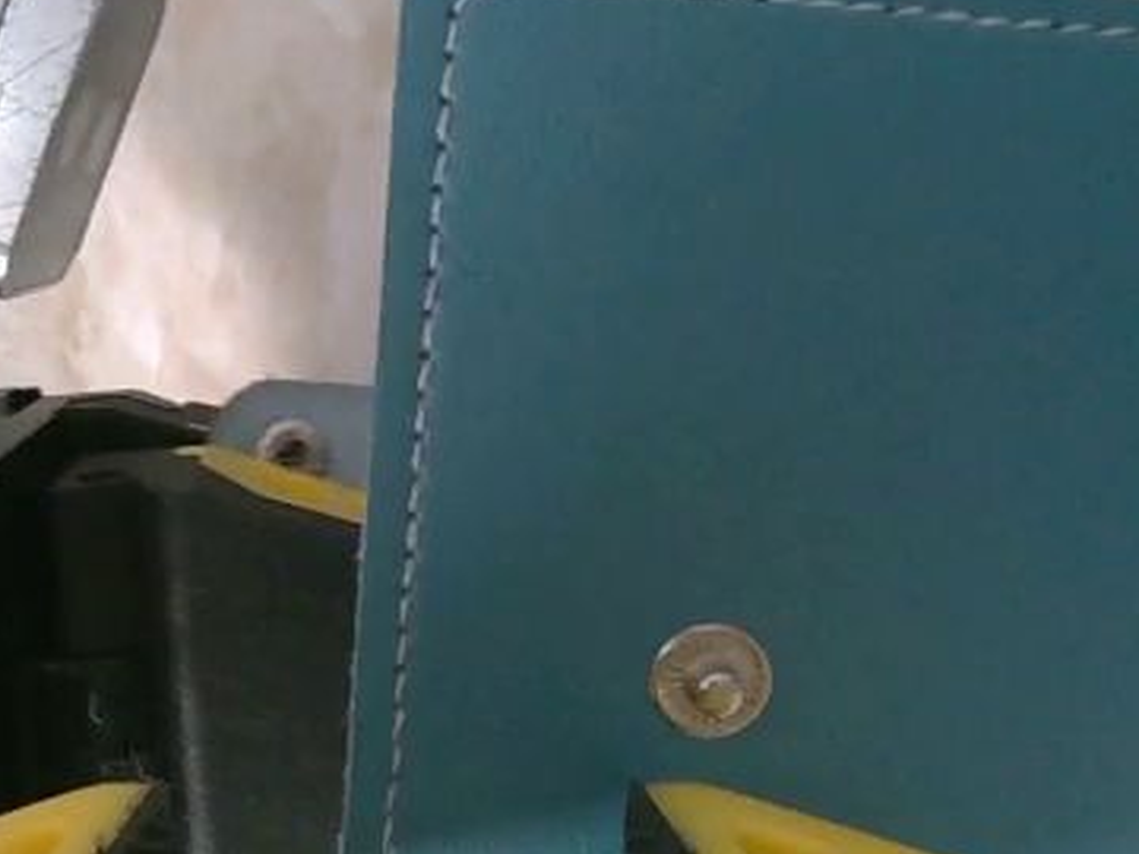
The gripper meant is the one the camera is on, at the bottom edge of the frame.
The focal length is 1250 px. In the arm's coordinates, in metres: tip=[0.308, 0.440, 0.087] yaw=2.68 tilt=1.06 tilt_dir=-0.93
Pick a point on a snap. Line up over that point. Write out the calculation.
Snap: pixel (713, 681)
Where the gripper would land: (401, 844)
Gap right in the picture ≈ 0.017 m
Gap up in the picture ≈ 0.014 m
Picture right, in the arm's axes = (cos(yaw), sin(yaw)) = (cos(2.68), sin(2.68)) = (-0.895, 0.445)
Picture up, in the arm's axes = (-sin(yaw), cos(yaw)) = (-0.445, -0.895)
Move = gap right × picture right + gap up × picture up = 0.017 × (-0.895, 0.445) + 0.014 × (-0.445, -0.895) = (-0.021, -0.005) m
New position = tip + move = (0.308, 0.440) + (-0.021, -0.005) = (0.287, 0.435) m
Distance to move = √((-0.021)² + (-0.005)²) = 0.022 m
Lined up to begin with (within 0.02 m)? 0.022 ≥ 0.02, so no
